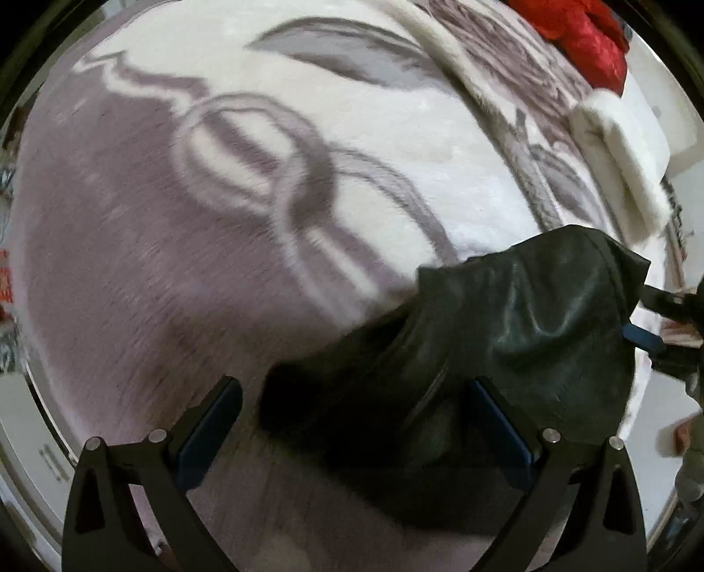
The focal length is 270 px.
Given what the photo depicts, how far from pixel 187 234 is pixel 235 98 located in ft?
0.350

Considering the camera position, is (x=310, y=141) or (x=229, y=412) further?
(x=310, y=141)

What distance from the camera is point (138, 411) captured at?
0.399ft

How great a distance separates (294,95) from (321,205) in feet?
0.305

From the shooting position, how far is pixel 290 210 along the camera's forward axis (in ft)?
0.506

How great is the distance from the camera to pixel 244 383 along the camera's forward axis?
143 mm

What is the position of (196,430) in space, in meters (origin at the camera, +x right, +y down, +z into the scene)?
(-0.051, 0.043, 0.068)

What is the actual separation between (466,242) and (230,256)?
15.9cm

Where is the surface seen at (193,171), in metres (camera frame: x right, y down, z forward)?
(-0.107, -0.083, 0.140)

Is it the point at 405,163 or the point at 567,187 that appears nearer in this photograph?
the point at 405,163

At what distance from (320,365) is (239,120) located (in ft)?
0.569

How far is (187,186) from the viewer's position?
0.457ft

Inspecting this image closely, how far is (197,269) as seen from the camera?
14.0cm

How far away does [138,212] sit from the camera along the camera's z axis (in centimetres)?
13.0

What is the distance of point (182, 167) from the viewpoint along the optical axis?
13.8 cm

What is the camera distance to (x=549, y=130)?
24.7cm

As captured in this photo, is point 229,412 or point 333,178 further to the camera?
point 333,178

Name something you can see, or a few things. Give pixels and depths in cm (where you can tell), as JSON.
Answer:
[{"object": "black leather garment", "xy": [505, 352], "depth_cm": 12.3}, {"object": "red garment", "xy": [585, 34]}, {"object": "plush blanket", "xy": [219, 263], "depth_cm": 14.3}, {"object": "folded cream cloth", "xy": [616, 154]}]
